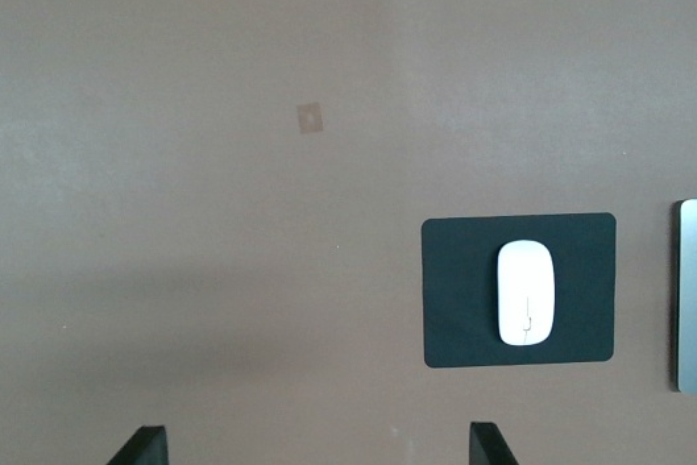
Along the approach axis only, how far from the fingertips to the white mouse? Answer in millimeters.
Answer:
367 mm
sideways offset the white mouse vs gripper
Answer in millimeters.
Answer:
right 189 mm
Give the up/down error between the gripper's forward axis and the white mouse, measured in the wrist camera view. Answer in millimeters.
Answer:
up 1 mm
